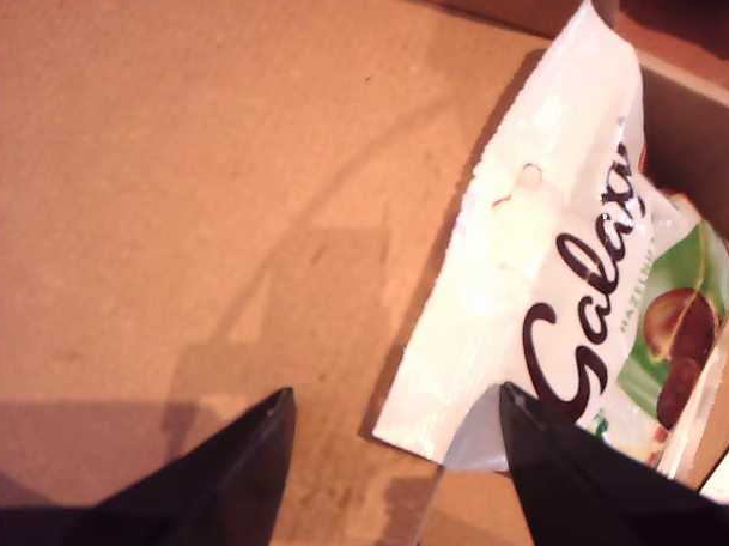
**Is it more than 20 cm from the camera to the point at 324,319? Answer yes or no.**
No.

**quick q: the point at 299,204 under 20 cm from the cam? Answer yes or no.**
Yes.

**From this vantage point, how far off is the point at 358,357?**
14.1 cm.

**Tell me by how much the point at 562,212 is farther from the camera than the point at 152,509.**
5.6 cm.

**distance from camera to the point at 386,290?**
14.5 cm.

